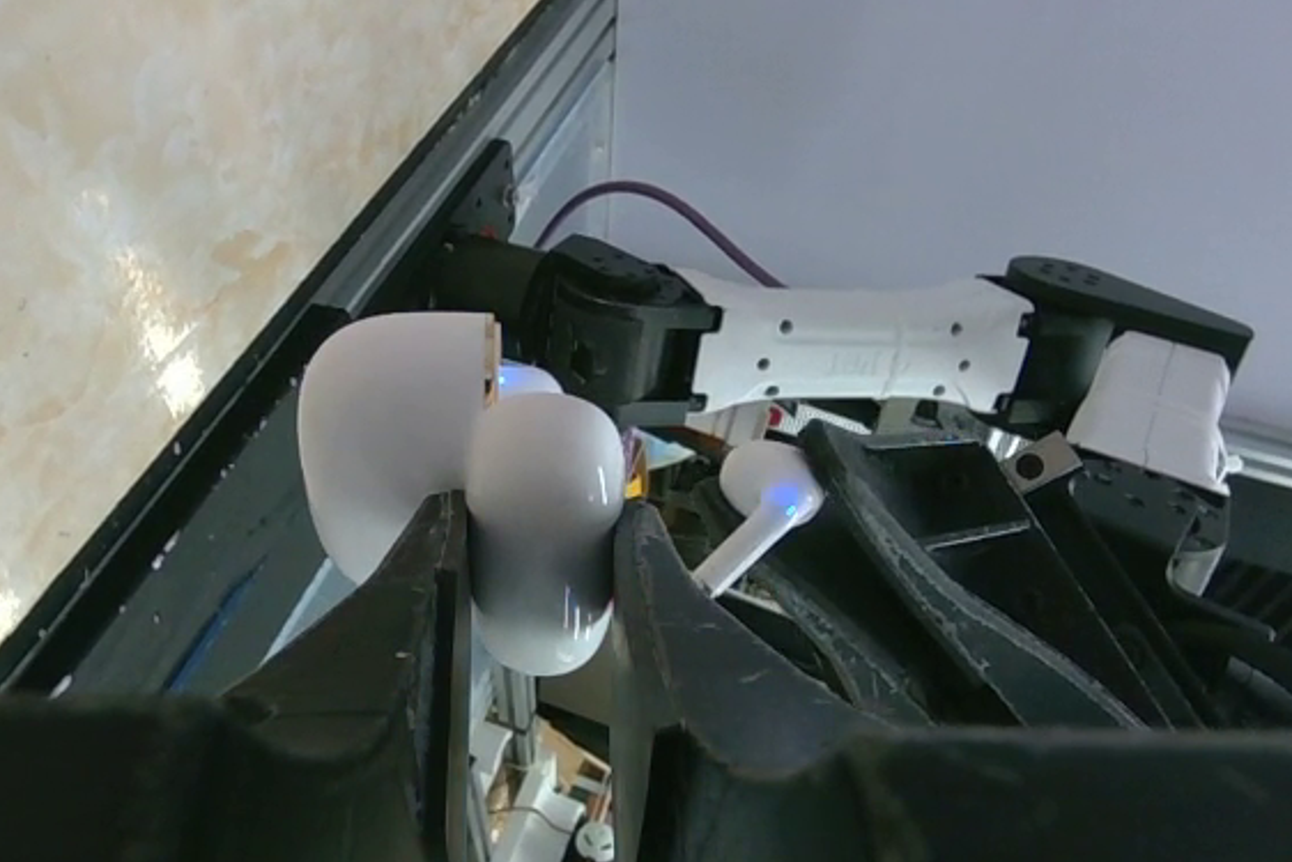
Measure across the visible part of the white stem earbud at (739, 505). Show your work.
True size ≈ 1.5 cm
Opposite edges: (720, 482), (772, 544)
Size in pixels = sqrt((772 - 720)^2 + (544 - 482)^2) = 81 px
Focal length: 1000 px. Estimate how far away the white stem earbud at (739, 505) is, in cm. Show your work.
Distance = focal length * true size / size in pixels = 1000 * 1.5 / 81 = 18.5 cm
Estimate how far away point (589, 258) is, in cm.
49.8
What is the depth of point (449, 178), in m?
0.54
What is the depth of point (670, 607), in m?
0.10
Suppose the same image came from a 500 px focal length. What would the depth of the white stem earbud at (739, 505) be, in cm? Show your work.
Distance = focal length * true size / size in pixels = 500 * 1.5 / 81 = 9.3 cm
